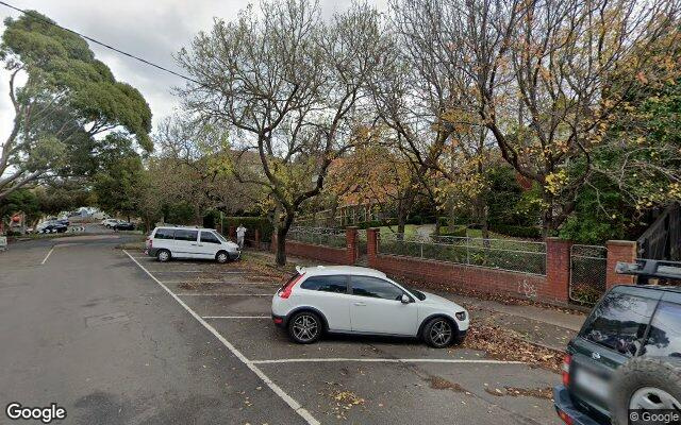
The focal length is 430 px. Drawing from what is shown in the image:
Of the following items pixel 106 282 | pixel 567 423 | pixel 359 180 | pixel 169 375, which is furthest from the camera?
pixel 359 180

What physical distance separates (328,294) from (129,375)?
3.59 m

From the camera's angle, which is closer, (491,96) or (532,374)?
(532,374)

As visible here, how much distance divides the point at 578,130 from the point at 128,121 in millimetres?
29863

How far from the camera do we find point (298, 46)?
54.3 feet

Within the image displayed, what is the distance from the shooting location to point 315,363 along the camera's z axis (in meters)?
7.04

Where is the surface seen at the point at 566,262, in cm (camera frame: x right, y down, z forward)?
(605, 135, 1143)

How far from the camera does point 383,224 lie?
36.8 metres

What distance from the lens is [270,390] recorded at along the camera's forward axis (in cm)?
589

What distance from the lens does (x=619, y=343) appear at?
12.8 feet

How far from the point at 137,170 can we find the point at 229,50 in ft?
77.0

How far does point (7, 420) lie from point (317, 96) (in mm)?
14464

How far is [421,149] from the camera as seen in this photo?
17.0 metres

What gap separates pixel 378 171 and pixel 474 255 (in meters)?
5.78

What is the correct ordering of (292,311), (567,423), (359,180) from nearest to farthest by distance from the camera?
(567,423) → (292,311) → (359,180)

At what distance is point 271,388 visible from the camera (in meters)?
5.96

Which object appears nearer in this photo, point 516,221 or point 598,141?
point 598,141

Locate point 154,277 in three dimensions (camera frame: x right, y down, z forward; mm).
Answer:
(-7032, 2478, 16188)

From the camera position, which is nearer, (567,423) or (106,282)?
(567,423)

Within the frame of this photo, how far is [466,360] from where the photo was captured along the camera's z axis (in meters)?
7.61

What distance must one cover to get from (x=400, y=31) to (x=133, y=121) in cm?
2558

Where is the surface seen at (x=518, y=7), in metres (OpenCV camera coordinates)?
(4.43, -5.09, 10.62)

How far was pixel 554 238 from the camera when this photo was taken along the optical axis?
11.7 metres
